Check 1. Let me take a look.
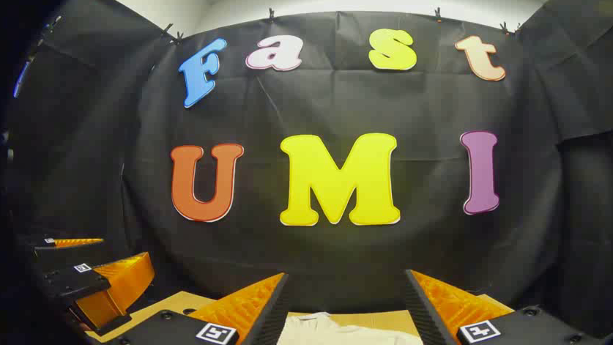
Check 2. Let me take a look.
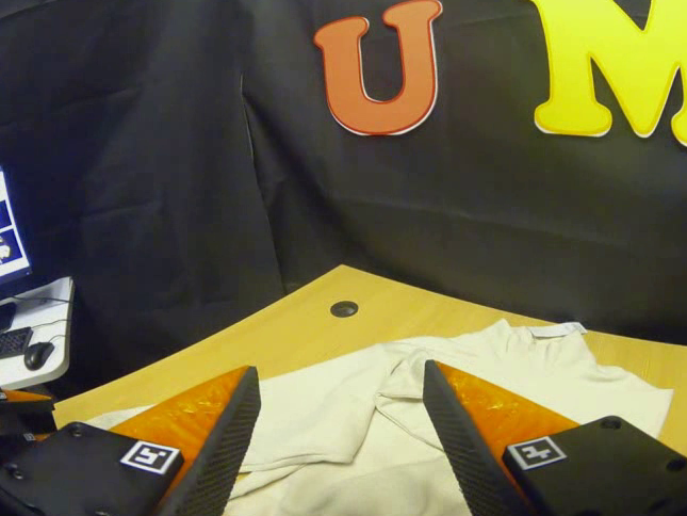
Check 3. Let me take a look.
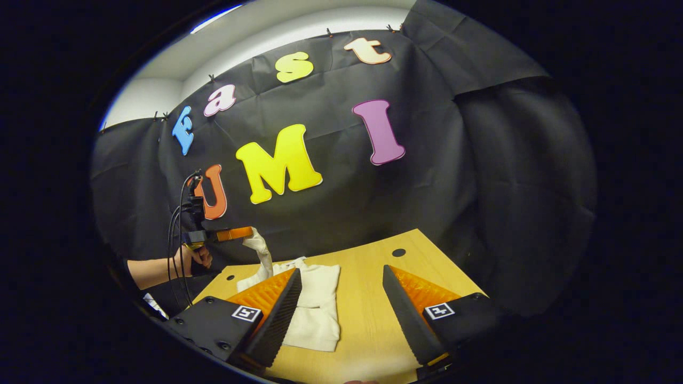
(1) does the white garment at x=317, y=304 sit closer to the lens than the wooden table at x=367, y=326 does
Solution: no
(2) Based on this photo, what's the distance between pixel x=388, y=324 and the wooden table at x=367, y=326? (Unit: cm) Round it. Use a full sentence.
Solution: As the crow flies, pixel x=388, y=324 to the wooden table at x=367, y=326 is 5 cm.
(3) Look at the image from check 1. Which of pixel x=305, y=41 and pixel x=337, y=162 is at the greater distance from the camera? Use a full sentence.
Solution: Given pixel x=305, y=41 and pixel x=337, y=162, the farther one from the lens is pixel x=305, y=41.
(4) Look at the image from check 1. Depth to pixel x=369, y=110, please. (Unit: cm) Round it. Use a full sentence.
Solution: The camera depth at pixel x=369, y=110 is 73 cm.
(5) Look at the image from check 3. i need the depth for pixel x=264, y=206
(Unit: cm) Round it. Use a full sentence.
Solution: From the lens, pixel x=264, y=206 is about 73 cm away.
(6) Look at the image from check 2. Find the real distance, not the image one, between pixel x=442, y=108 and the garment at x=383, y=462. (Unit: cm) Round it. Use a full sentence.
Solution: A straight line from pixel x=442, y=108 to the garment at x=383, y=462 would be 60 cm long.
